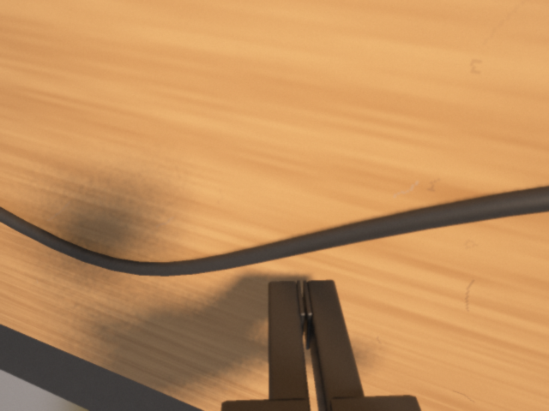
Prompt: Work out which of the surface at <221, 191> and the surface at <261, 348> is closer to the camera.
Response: The surface at <221, 191>.

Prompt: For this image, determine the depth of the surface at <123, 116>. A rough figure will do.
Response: 113 mm.

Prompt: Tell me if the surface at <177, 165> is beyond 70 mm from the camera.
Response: Yes.

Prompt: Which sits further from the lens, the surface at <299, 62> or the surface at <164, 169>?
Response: The surface at <164, 169>.

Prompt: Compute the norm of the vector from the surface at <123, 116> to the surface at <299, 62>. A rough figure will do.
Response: 68 mm.

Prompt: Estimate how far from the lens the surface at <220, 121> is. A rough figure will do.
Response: 102 mm.

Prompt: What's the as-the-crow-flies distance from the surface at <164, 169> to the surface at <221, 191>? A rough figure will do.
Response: 25 mm.

